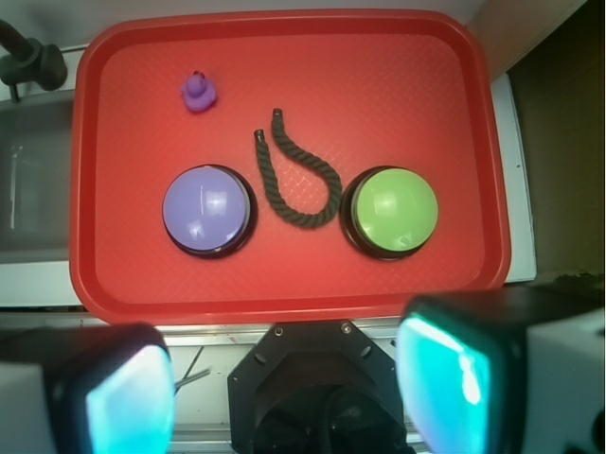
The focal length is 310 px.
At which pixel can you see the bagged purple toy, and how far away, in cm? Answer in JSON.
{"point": null, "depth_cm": null}
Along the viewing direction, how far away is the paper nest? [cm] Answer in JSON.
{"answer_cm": null}
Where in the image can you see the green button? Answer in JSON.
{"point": [392, 210]}
